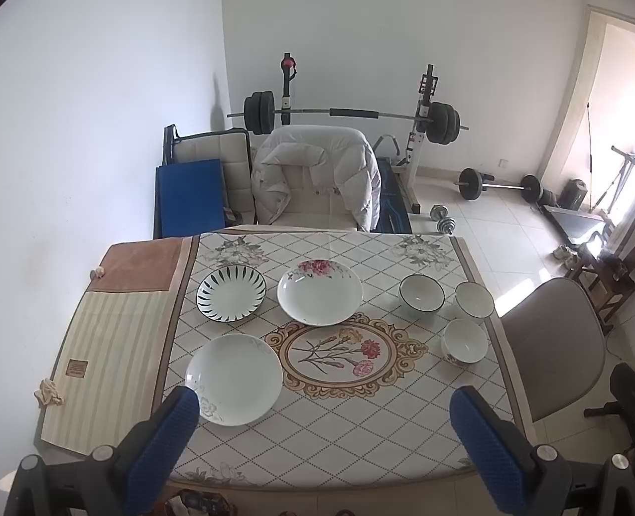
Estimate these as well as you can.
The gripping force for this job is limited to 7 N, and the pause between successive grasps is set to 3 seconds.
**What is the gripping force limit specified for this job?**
The gripping force limit is 7 N.

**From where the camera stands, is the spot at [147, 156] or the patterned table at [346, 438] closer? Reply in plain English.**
The patterned table at [346, 438].

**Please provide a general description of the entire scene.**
The scene shows an indoor room with white walls and a tiled floor, viewed from above a table on which several dishes are arranged. Chairs stand around the table, and exercise equipment, including barbells and dumbbells, occupies the background. Two dark blue gripper fingers extend into the view from the lower edge.

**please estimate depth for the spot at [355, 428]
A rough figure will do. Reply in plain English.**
The depth is 0.5 m.

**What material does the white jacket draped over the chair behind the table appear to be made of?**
The jacket appears to be made of a padded, quilted fabric.

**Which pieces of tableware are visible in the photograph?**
The visible tableware consists of three plates or shallow dishes and three small bowls.

